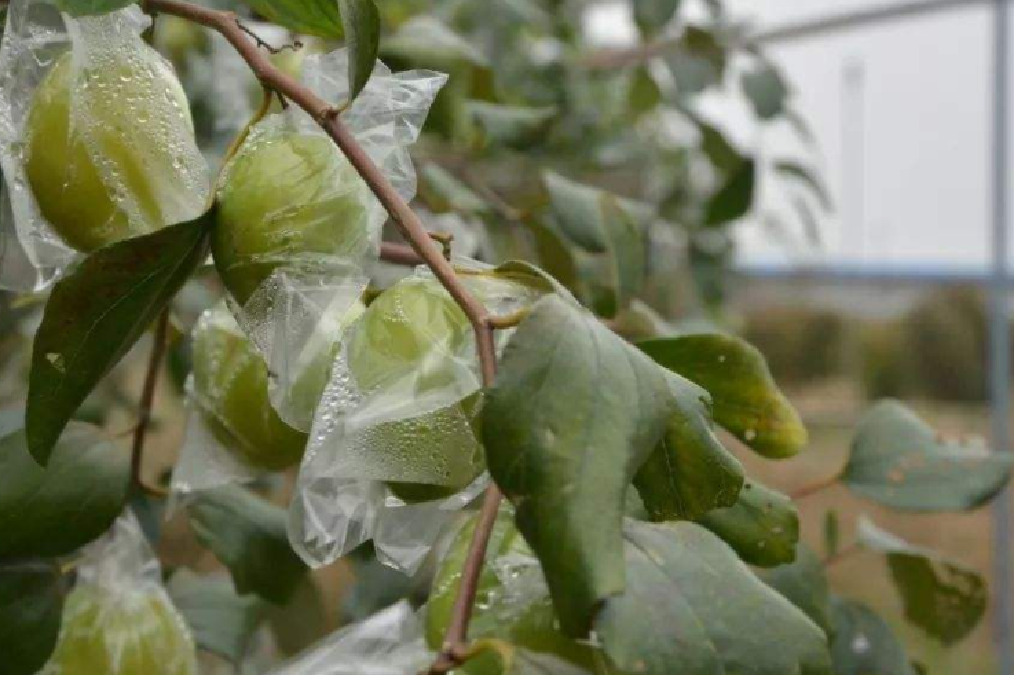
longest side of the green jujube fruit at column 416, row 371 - 5 cm
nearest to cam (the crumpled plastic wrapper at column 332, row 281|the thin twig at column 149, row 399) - The crumpled plastic wrapper
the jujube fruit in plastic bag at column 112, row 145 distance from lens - 51 cm
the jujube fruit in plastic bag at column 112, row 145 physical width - 4 cm
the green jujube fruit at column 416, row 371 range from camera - 48 cm
